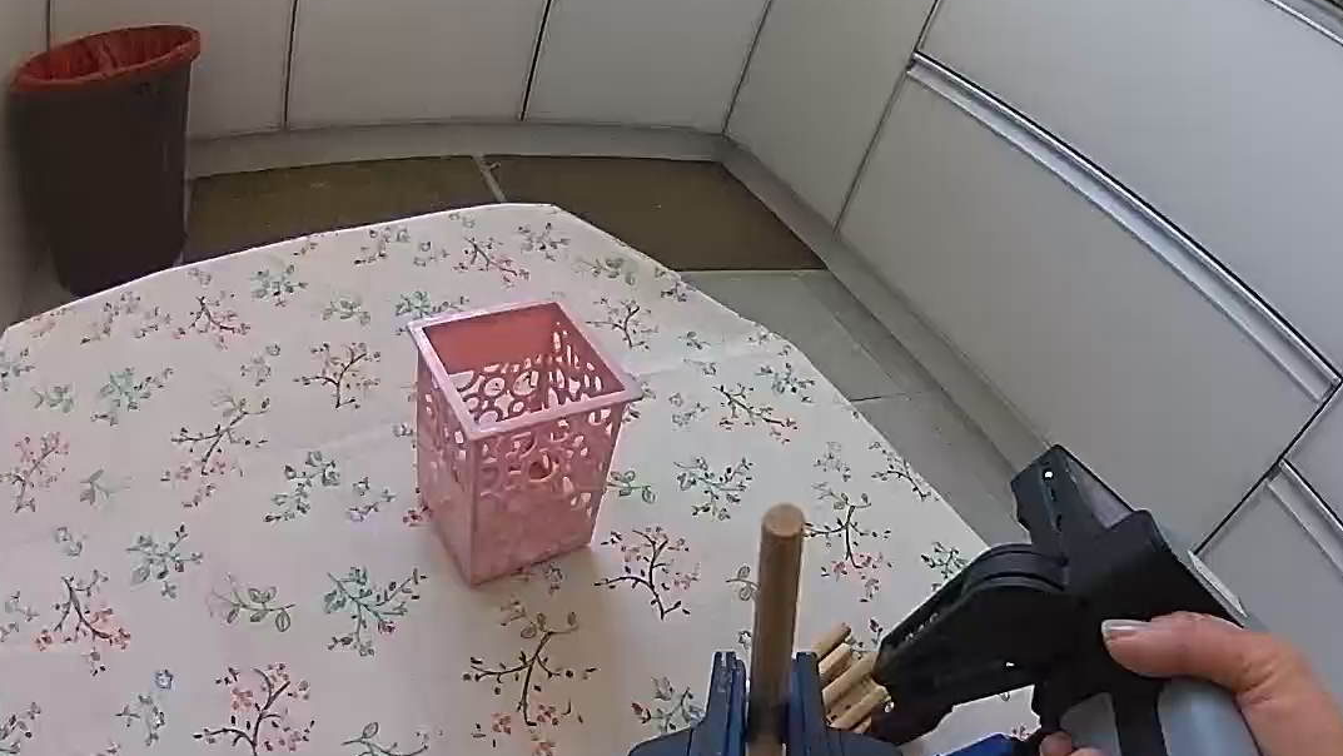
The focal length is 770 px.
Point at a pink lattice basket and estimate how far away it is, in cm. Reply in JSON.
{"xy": [537, 419], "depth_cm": 28.6}
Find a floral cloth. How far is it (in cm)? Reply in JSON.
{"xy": [197, 674], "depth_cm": 25.2}
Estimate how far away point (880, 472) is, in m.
0.495
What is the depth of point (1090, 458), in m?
0.893
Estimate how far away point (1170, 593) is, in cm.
20.4
